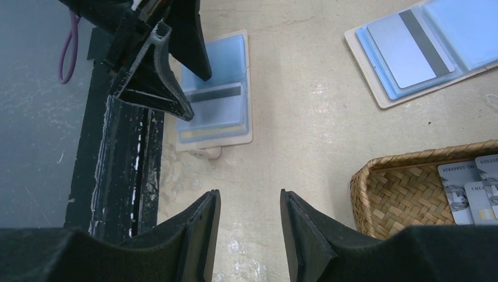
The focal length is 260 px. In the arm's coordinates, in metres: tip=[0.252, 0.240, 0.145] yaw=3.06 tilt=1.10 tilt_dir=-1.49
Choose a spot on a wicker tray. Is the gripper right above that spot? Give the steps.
Wicker tray: pixel (398, 197)
Spot straight below the gripper: (288, 219)
Offset right in the picture ≈ 0.107 m
Offset up in the picture ≈ 0.017 m
Picture right, in the arm's axes = (cos(yaw), sin(yaw)) = (cos(3.06), sin(3.06)) = (-0.997, 0.082)
Picture up, in the arm's axes = (-sin(yaw), cos(yaw)) = (-0.082, -0.997)
Move = offset right * picture right + offset up * picture up = 0.107 * (-0.997, 0.082) + 0.017 * (-0.082, -0.997) = (-0.108, -0.008) m
Goal = tip + move = (0.252, 0.240) + (-0.108, -0.008) = (0.144, 0.232) m
Distance to move = sqrt((-0.108)^2 + (-0.008)^2) = 0.108 m
Lined up (within 0.02 m)? 0.108 >= 0.02, so no
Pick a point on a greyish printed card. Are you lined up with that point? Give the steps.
Greyish printed card: pixel (458, 173)
Spot straight below the gripper: (288, 219)
Offset right in the picture ≈ 0.159 m
Offset up in the picture ≈ 0.034 m
Picture right, in the arm's axes = (cos(yaw), sin(yaw)) = (cos(3.06), sin(3.06)) = (-0.997, 0.082)
Picture up, in the arm's axes = (-sin(yaw), cos(yaw)) = (-0.082, -0.997)
Move = offset right * picture right + offset up * picture up = 0.159 * (-0.997, 0.082) + 0.034 * (-0.082, -0.997) = (-0.161, -0.021) m
Goal = tip + move = (0.252, 0.240) + (-0.161, -0.021) = (0.091, 0.219) m
Distance to move = sqrt((-0.161)^2 + (-0.021)^2) = 0.162 m
Lined up (within 0.02 m)? 0.162 >= 0.02, so no
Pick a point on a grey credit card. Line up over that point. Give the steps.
Grey credit card: pixel (410, 49)
Spot straight below the gripper: (288, 219)
Offset right in the picture ≈ 0.144 m
Offset up in the picture ≈ 0.166 m
Picture right, in the arm's axes = (cos(yaw), sin(yaw)) = (cos(3.06), sin(3.06)) = (-0.997, 0.082)
Picture up, in the arm's axes = (-sin(yaw), cos(yaw)) = (-0.082, -0.997)
Move = offset right * picture right + offset up * picture up = 0.144 * (-0.997, 0.082) + 0.166 * (-0.082, -0.997) = (-0.157, -0.154) m
Goal = tip + move = (0.252, 0.240) + (-0.157, -0.154) = (0.095, 0.086) m
Distance to move = sqrt((-0.157)^2 + (-0.154)^2) = 0.220 m
Lined up before the move (within 0.02 m)? 0.220 >= 0.02, so no
